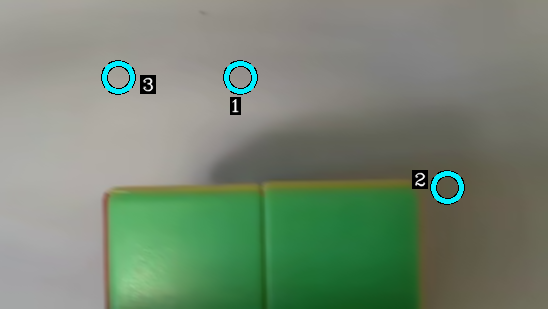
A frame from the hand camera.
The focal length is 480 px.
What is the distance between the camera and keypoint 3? Roughly 15.2 centimeters.
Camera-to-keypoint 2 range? Roughly 14.1 centimeters.
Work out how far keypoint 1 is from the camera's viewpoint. The depth is 15.1 centimeters.
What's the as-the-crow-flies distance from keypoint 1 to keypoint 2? ~7.1 centimeters
